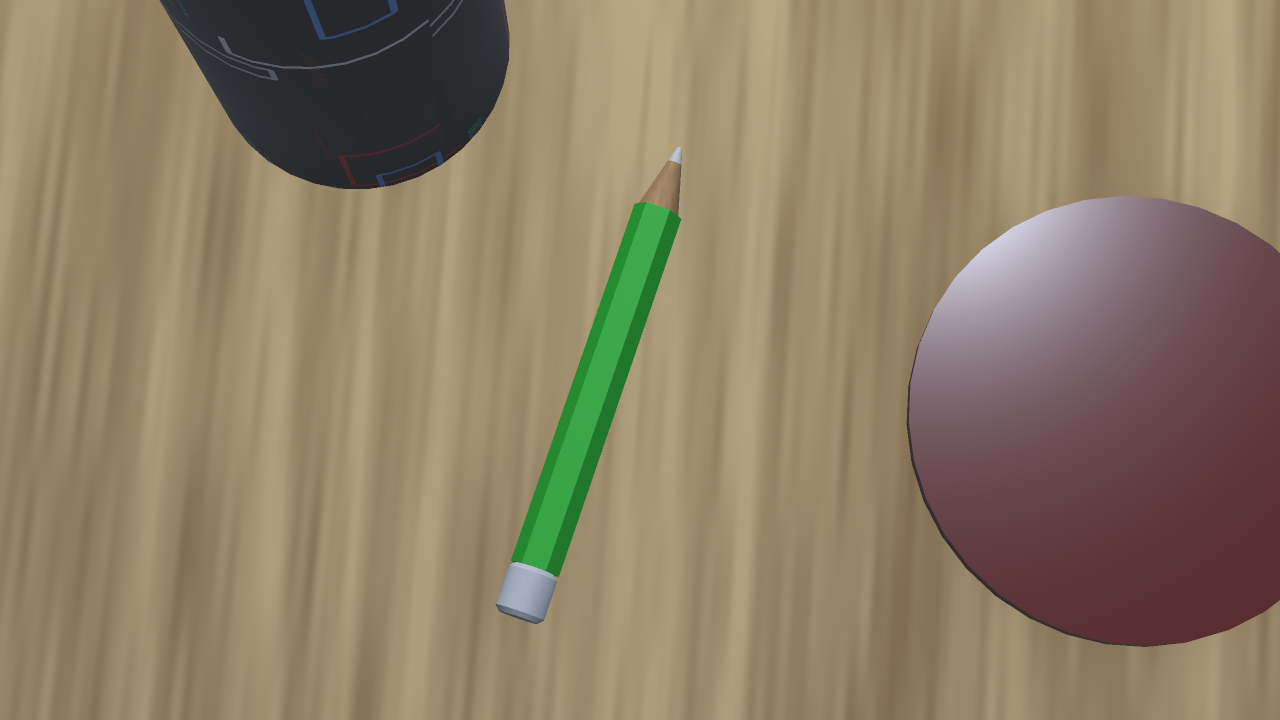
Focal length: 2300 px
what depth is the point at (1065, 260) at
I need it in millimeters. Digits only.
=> 462
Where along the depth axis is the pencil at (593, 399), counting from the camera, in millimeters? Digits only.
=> 451
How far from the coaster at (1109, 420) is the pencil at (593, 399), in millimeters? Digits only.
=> 102
